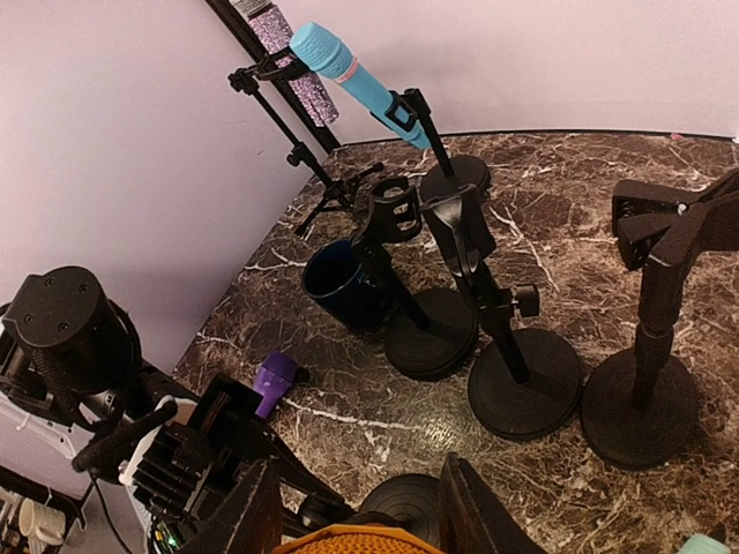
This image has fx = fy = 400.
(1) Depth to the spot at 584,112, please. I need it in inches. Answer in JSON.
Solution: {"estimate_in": 19.4}
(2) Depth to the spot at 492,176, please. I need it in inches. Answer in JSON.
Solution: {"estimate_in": 21.4}
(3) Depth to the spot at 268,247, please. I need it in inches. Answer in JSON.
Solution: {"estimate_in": 30.1}
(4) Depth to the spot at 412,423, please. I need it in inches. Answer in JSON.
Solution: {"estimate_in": 15.2}
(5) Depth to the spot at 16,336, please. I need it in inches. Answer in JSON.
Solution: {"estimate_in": 6.6}
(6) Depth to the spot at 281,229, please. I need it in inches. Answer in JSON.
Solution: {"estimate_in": 30.6}
